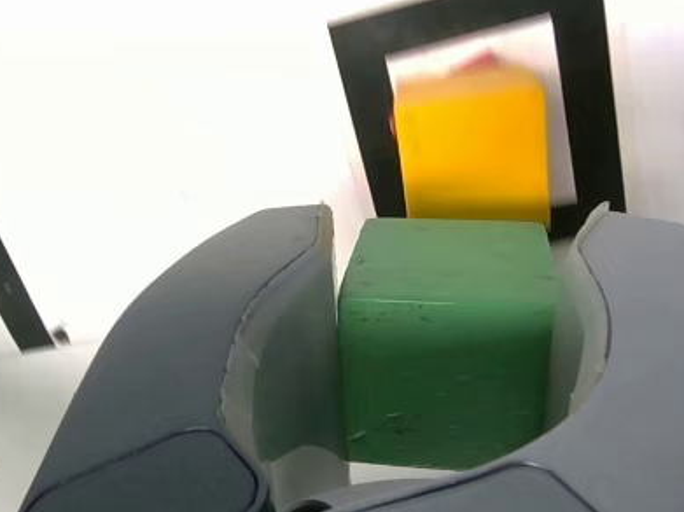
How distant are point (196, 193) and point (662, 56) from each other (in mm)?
188

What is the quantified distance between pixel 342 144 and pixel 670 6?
12.8 centimetres

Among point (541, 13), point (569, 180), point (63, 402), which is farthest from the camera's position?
point (63, 402)

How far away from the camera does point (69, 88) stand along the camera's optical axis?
278mm

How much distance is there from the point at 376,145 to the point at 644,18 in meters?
0.11

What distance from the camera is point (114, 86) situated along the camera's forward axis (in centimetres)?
27.6

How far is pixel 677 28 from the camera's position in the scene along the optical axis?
9.67 inches

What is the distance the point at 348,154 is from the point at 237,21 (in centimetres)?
6.6

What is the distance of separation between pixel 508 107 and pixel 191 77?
13.0cm

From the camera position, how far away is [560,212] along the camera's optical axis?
10.89 inches

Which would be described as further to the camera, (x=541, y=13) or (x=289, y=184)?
(x=289, y=184)

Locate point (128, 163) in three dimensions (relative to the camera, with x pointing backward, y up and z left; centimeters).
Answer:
(-28.8, 3.9, 9.0)

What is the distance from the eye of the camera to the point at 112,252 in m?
0.31

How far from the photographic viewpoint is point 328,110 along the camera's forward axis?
271 mm

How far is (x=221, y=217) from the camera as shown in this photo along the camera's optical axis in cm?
29.3

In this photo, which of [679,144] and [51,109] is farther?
[51,109]

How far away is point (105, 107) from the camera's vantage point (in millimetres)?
280

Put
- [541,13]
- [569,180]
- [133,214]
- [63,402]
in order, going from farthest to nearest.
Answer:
1. [63,402]
2. [133,214]
3. [569,180]
4. [541,13]

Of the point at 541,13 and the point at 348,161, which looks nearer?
the point at 541,13

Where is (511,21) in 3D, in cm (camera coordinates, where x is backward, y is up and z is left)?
(-25.1, 8.5, -6.2)

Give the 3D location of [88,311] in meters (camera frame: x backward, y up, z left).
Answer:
(-0.321, -0.027, 0.120)

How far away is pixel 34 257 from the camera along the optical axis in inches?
12.27
